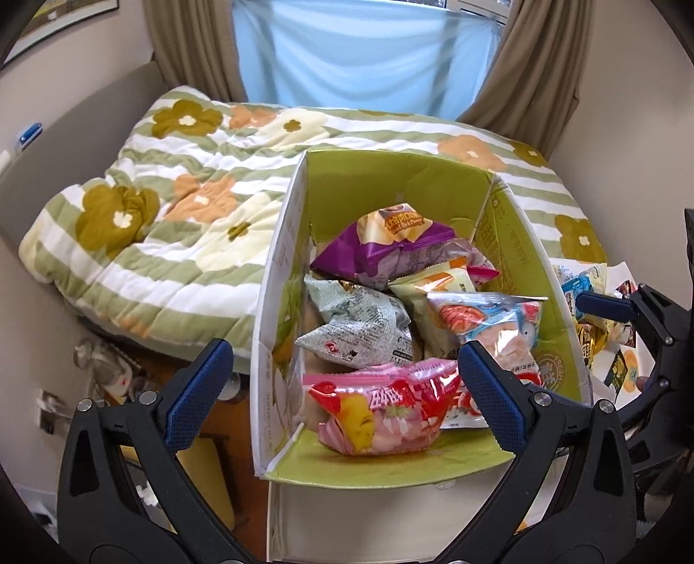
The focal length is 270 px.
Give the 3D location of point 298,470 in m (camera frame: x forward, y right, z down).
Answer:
(0.124, -0.030, 0.121)

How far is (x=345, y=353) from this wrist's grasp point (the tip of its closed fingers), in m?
0.080

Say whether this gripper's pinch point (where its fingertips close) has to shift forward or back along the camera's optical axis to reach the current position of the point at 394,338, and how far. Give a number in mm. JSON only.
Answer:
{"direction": "forward", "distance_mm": 82}

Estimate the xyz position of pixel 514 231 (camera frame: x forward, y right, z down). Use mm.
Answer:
(263, 191, -41)

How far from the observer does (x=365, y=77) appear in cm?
104.6

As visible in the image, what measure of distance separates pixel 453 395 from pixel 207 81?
4.454ft

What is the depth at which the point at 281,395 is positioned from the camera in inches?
7.15

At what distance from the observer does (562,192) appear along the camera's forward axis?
0.825 meters

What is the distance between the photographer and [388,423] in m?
0.150

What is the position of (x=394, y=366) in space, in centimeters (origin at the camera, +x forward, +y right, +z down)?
(17.6, 3.3, 6.9)

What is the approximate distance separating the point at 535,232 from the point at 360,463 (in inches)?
10.69

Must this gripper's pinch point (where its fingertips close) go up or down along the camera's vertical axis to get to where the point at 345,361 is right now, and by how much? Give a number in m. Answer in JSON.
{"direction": "down", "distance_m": 0.039}

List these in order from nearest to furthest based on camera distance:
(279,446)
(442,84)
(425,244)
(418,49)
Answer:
(279,446) → (425,244) → (418,49) → (442,84)

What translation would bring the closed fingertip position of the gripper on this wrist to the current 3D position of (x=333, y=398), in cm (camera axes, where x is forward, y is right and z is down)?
(2.1, -0.9, 4.5)

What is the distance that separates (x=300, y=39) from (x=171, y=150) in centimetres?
76.6

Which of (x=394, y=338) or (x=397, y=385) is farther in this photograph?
(x=394, y=338)

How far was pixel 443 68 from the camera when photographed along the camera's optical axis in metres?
0.982

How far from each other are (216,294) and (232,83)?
3.358ft

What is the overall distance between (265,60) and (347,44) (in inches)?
15.33

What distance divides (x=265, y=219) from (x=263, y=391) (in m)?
0.561

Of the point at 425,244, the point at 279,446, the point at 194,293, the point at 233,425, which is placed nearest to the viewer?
the point at 279,446

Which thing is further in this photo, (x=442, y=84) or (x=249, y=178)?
(x=442, y=84)

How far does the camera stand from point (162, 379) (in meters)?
0.859

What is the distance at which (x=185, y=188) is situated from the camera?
2.214 ft

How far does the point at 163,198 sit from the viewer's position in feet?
2.046

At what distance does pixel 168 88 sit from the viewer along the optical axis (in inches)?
32.43

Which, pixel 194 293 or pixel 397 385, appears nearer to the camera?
pixel 397 385
